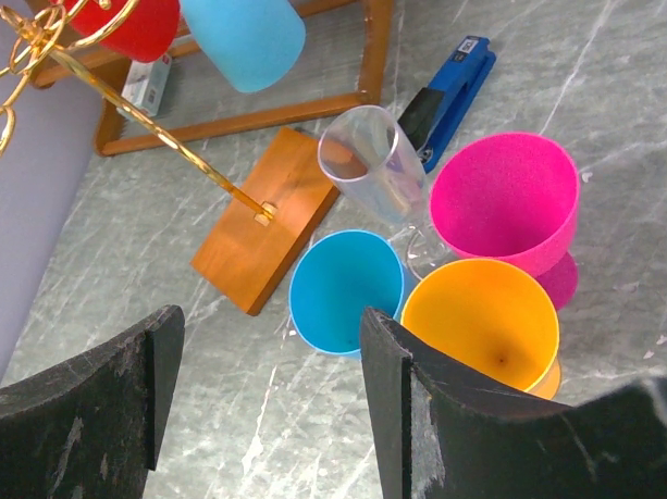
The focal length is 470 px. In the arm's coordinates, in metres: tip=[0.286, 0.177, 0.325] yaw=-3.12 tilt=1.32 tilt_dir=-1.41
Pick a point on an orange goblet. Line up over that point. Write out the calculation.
Orange goblet: at (481, 315)
Going straight down, the gripper lands at: (468, 410)
Error right in the picture: about 0.036 m
Error up in the picture: about 0.049 m
Picture right, in the arm's axes = (cos(yaw), sin(yaw)) = (cos(-3.12), sin(-3.12)) = (-1.000, -0.022)
Picture up, in the arm's axes = (-sin(yaw), cos(yaw)) = (0.022, -1.000)
Move = error right * picture right + error up * picture up = 0.036 * (-1.000, -0.022) + 0.049 * (0.022, -1.000) = (-0.035, -0.050) m
Target = tip + move = (0.286, 0.177) + (-0.035, -0.050) = (0.251, 0.127) m
Length of the move = sqrt((-0.035)^2 + (-0.050)^2) = 0.061 m
Lined up to begin with (within 0.02 m)? 0.061 >= 0.02, so no
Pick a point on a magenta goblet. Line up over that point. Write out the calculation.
Magenta goblet: at (505, 197)
Going straight down, the gripper lands at: (468, 410)
Error right in the picture: about 0.066 m
Error up in the picture: about 0.131 m
Picture right, in the arm's axes = (cos(yaw), sin(yaw)) = (cos(-3.12), sin(-3.12)) = (-1.000, -0.022)
Picture up, in the arm's axes = (-sin(yaw), cos(yaw)) = (0.022, -1.000)
Move = error right * picture right + error up * picture up = 0.066 * (-1.000, -0.022) + 0.131 * (0.022, -1.000) = (-0.063, -0.132) m
Target = tip + move = (0.286, 0.177) + (-0.063, -0.132) = (0.223, 0.045) m
Length of the move = sqrt((-0.063)^2 + (-0.132)^2) = 0.146 m
Lined up to begin with (within 0.02 m)? 0.146 >= 0.02, so no
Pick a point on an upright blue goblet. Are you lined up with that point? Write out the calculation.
Upright blue goblet: at (347, 291)
Going straight down, the gripper lands at: (468, 410)
Error right in the picture: about -0.058 m
Error up in the picture: about 0.082 m
Picture right, in the arm's axes = (cos(yaw), sin(yaw)) = (cos(-3.12), sin(-3.12)) = (-1.000, -0.022)
Picture up, in the arm's axes = (-sin(yaw), cos(yaw)) = (0.022, -1.000)
Move = error right * picture right + error up * picture up = -0.058 * (-1.000, -0.022) + 0.082 * (0.022, -1.000) = (0.060, -0.081) m
Target = tip + move = (0.286, 0.177) + (0.060, -0.081) = (0.346, 0.096) m
Length of the move = sqrt(0.060^2 + (-0.081)^2) = 0.101 m
Lined up (within 0.02 m)? 0.101 >= 0.02, so no
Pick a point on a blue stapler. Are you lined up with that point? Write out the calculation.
Blue stapler: at (445, 92)
Going straight down, the gripper lands at: (468, 410)
Error right in the picture: about 0.032 m, after correcting for the viewing angle (in raw pixels, the point is left of the landing spot)
Error up in the picture: about 0.286 m
Picture right, in the arm's axes = (cos(yaw), sin(yaw)) = (cos(-3.12), sin(-3.12)) = (-1.000, -0.022)
Picture up, in the arm's axes = (-sin(yaw), cos(yaw)) = (0.022, -1.000)
Move = error right * picture right + error up * picture up = 0.032 * (-1.000, -0.022) + 0.286 * (0.022, -1.000) = (-0.026, -0.287) m
Target = tip + move = (0.286, 0.177) + (-0.026, -0.287) = (0.260, -0.110) m
Length of the move = sqrt((-0.026)^2 + (-0.287)^2) = 0.288 m
Lined up (within 0.02 m)? 0.288 >= 0.02, so no
